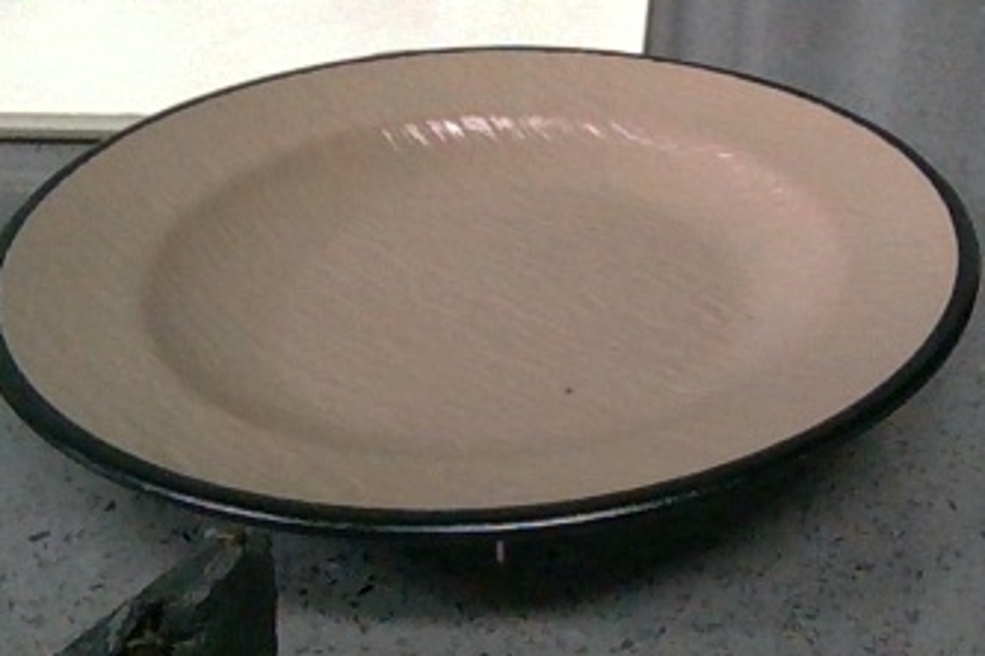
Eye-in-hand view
Sideways adjustment for the plate at (507,288) (centimetres)? Roughly is fine. Answer in a sentence. -> The left-right offset of the plate at (507,288) with respect to the end effector is 4 cm left.
How far must I push the gripper forward so the fingertips line up with the plate at (507,288) (centimetres)? Roughly is fine. Answer in a sentence. -> The approach-axis offset between the TCP and the plate at (507,288) is 20 cm.
